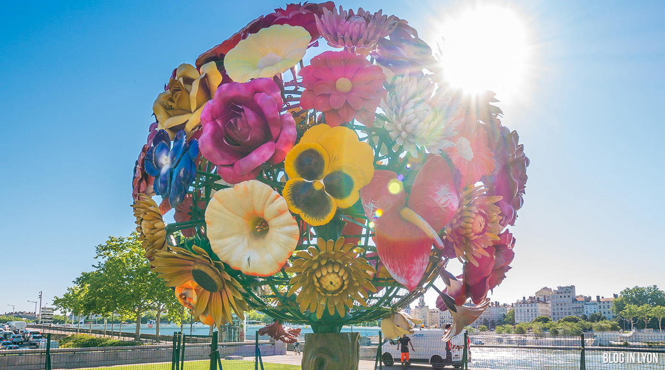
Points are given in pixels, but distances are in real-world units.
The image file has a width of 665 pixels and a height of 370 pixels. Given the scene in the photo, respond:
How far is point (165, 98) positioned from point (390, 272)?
1.51 m

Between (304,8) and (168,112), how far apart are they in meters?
0.95

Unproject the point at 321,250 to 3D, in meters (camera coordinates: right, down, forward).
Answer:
(-0.05, 0.28, 1.93)

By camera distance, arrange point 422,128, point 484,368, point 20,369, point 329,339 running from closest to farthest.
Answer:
1. point 422,128
2. point 329,339
3. point 20,369
4. point 484,368

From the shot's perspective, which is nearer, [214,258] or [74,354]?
[214,258]

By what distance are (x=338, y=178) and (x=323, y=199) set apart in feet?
0.37

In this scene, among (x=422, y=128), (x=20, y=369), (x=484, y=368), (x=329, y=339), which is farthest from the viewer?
(x=484, y=368)

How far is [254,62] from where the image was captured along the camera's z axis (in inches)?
91.7

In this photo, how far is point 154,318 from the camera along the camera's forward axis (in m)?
71.2

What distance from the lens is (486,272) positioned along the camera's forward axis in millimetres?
2486

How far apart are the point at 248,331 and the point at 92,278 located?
94.8 ft

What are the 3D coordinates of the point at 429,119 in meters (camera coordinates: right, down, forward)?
(0.42, -0.29, 1.99)

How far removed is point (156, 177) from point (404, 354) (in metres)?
18.5

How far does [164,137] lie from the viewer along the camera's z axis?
7.95 feet

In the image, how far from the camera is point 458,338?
826 inches

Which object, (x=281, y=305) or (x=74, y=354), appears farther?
(x=74, y=354)

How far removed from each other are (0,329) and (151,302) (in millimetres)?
35610

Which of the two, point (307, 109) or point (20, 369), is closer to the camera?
point (307, 109)

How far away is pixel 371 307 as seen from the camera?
229 centimetres

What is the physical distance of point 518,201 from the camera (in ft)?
8.64

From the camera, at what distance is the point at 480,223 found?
210cm

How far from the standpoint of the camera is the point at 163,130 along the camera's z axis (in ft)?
7.98

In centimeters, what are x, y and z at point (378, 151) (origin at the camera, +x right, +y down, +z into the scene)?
(22, -16, 217)
